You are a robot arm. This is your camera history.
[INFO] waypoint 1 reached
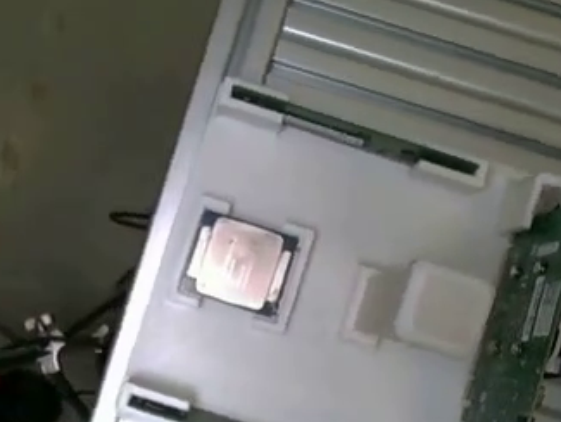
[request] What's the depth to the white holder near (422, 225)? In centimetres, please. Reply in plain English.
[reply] The camera's distance to the white holder near (422, 225) comes out to 37.5 centimeters.
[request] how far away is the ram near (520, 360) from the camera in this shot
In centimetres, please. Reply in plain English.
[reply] The ram near (520, 360) appears at a camera distance of 31.4 centimeters.
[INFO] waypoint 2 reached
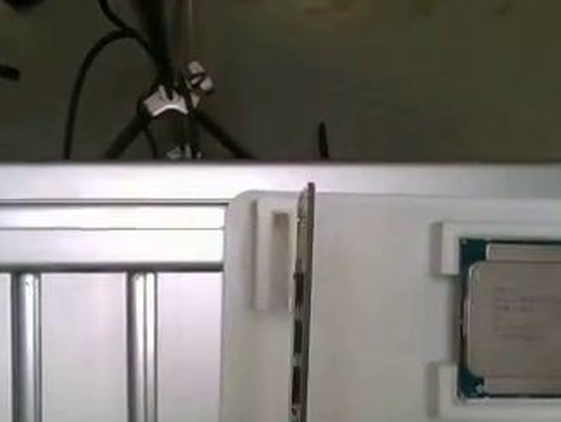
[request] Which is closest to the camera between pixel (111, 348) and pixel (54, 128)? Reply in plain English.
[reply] Of pixel (54, 128) and pixel (111, 348), the one nearer the lens is pixel (111, 348).
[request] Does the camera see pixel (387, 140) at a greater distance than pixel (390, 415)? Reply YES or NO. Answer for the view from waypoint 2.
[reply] YES.
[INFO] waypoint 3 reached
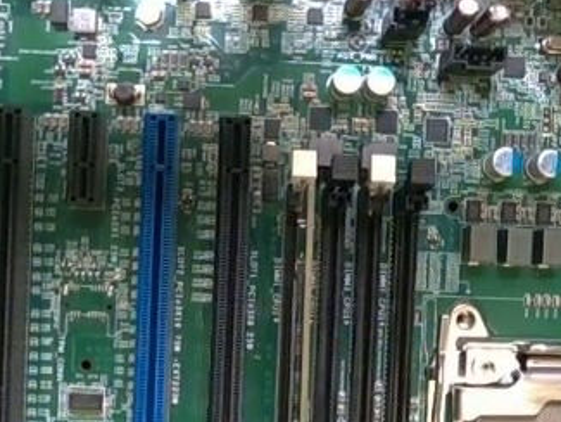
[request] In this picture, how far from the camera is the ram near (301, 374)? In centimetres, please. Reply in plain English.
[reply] The ram near (301, 374) sits 19.0 centimeters from the camera.
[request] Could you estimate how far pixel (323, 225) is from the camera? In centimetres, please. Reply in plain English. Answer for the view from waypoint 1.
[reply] Seen from the camera, pixel (323, 225) lies at a depth of 37.2 centimeters.
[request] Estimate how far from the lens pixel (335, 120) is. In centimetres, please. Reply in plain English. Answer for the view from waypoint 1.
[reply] The image puts pixel (335, 120) at a depth of 35.4 centimeters.
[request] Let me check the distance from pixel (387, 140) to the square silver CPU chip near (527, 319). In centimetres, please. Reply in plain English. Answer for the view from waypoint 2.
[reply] The real-world distance between pixel (387, 140) and the square silver CPU chip near (527, 319) is approximately 92.7 centimeters.
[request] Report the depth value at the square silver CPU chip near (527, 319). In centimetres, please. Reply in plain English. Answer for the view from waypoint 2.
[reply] From where the picture was taken, the square silver CPU chip near (527, 319) is about 22.1 centimeters away.
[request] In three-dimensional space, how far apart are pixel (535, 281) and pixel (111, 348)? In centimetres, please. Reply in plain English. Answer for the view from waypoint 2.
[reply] The 3D distance between pixel (535, 281) and pixel (111, 348) comes to 14.3 centimeters.
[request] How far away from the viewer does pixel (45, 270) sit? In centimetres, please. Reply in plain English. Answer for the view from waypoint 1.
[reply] The distance between the lens and pixel (45, 270) is 121.3 centimeters.
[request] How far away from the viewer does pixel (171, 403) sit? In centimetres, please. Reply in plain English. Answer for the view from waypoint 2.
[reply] The depth of pixel (171, 403) is 22.7 centimeters.
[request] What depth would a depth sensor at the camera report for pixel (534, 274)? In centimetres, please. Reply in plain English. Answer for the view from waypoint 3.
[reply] The estimated depth of pixel (534, 274) from the camera is 20.0 centimeters.
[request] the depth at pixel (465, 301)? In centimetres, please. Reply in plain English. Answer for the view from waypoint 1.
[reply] The camera sees pixel (465, 301) at a depth of 22.8 centimeters.
